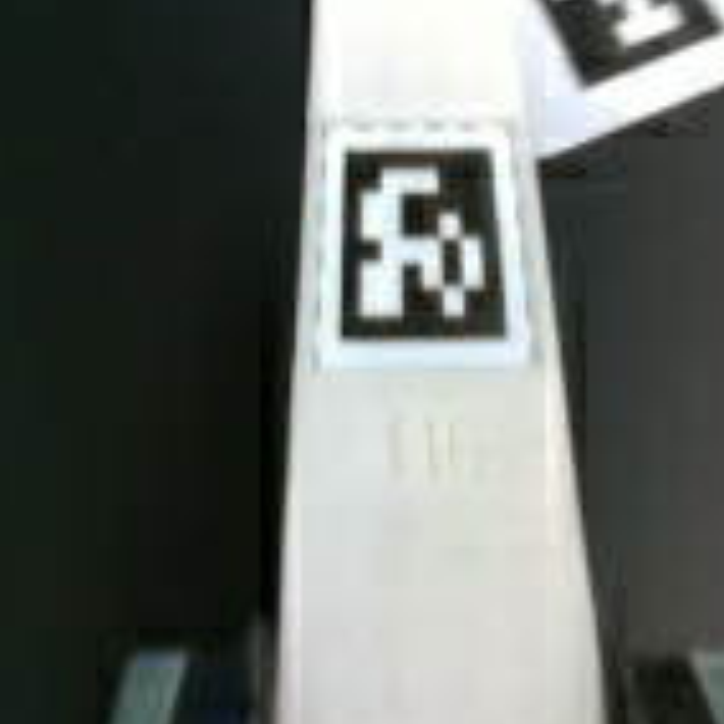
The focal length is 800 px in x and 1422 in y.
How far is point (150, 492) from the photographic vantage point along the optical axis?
0.536 ft

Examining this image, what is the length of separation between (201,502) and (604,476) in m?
0.082

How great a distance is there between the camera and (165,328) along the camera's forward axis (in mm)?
179

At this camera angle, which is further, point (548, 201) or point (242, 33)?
point (242, 33)

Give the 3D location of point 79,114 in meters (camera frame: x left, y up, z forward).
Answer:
(0.072, 0.036, 0.208)

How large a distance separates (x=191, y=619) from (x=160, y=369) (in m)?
0.036

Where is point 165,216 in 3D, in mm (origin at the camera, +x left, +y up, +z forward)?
(47, 20, 193)

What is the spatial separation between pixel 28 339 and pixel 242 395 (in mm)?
48

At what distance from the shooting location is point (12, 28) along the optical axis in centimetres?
22.1

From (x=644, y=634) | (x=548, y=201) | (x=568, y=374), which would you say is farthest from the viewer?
(x=548, y=201)

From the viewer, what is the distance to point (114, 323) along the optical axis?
0.180 m

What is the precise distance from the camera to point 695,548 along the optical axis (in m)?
0.159

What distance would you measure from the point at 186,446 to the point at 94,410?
20 millimetres

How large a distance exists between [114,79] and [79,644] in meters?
0.096

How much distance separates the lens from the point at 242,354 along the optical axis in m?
0.177

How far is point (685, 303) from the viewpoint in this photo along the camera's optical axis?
0.601ft

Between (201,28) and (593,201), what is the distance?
10.9 centimetres

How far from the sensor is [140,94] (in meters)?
0.211

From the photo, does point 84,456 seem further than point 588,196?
No

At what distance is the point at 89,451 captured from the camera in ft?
0.547

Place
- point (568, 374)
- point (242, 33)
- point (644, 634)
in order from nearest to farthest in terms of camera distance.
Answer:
point (644, 634), point (568, 374), point (242, 33)

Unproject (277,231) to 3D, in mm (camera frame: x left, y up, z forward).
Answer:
(20, 17, 192)

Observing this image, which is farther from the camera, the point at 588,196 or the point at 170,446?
the point at 588,196
